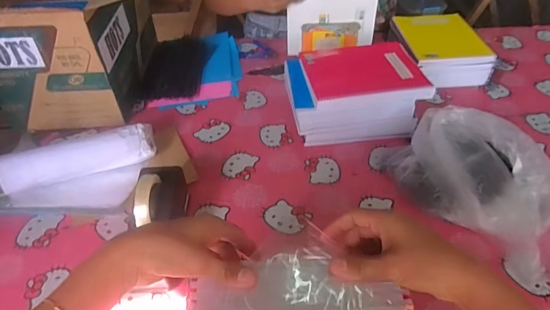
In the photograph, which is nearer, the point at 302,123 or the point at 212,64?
the point at 302,123

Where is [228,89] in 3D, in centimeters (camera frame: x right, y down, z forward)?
(-13.0, -18.6, 110.5)

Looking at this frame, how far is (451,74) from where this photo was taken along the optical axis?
1.033 metres

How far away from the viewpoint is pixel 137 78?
1.093 m

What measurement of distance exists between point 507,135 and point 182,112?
751 mm

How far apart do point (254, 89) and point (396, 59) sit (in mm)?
396

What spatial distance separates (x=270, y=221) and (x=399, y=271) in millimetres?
420

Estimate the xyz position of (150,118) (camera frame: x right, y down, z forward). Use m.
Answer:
(-0.319, -0.093, 1.017)

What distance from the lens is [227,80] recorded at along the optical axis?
1.138 meters

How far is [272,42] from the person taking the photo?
4.189 feet

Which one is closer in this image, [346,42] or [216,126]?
[216,126]

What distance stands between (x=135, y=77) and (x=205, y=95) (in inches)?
7.65

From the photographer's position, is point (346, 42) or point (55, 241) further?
point (346, 42)

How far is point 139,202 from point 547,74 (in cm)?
114.7

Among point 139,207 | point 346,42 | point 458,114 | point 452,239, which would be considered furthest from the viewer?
point 346,42

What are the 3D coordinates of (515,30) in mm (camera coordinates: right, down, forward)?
(813, -420, 1300)

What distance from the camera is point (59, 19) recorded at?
79.9 cm

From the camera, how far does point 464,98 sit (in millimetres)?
1032

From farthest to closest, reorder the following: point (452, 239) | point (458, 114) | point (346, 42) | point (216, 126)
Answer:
point (346, 42) → point (216, 126) → point (458, 114) → point (452, 239)

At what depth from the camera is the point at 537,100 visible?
3.346ft

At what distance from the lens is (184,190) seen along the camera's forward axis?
760 mm

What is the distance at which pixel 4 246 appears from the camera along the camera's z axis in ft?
2.467

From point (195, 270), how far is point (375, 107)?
1.936ft
